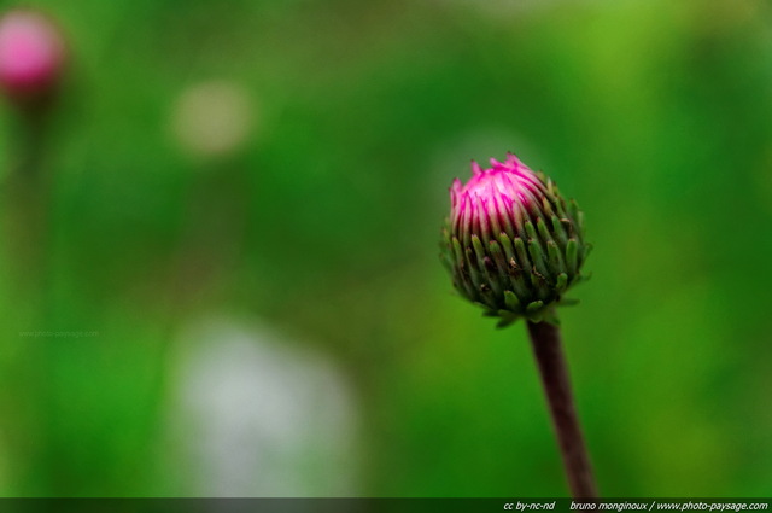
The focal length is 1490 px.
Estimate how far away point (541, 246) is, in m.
0.19
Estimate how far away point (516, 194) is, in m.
0.19
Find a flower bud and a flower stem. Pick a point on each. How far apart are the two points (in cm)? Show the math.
Flower bud: at (513, 242), depth ≈ 18.7 cm
Flower stem: at (562, 408), depth ≈ 18.8 cm
Gap across the image ≈ 2.2 cm
Depth gap = 18.8 - 18.7 = 0.1 cm
Distance = √(gap across the image² + depth gap²) = √(2.2² + 0.1²) = 2.2 cm
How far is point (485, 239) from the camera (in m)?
0.19
